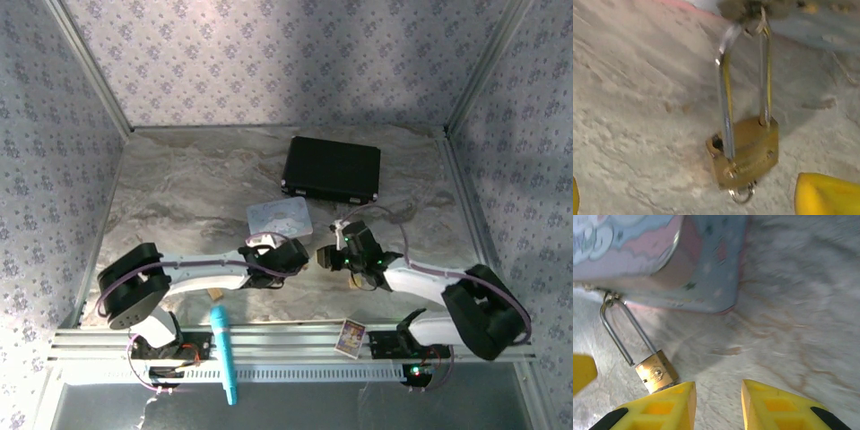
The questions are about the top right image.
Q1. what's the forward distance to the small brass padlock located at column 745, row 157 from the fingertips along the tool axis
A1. Roughly 1.5 inches.

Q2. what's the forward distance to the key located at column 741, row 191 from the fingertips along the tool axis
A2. Roughly 1.6 inches.

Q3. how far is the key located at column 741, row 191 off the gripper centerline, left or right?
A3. Right by 1.2 inches.

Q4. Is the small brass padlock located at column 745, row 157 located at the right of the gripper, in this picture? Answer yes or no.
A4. Yes.

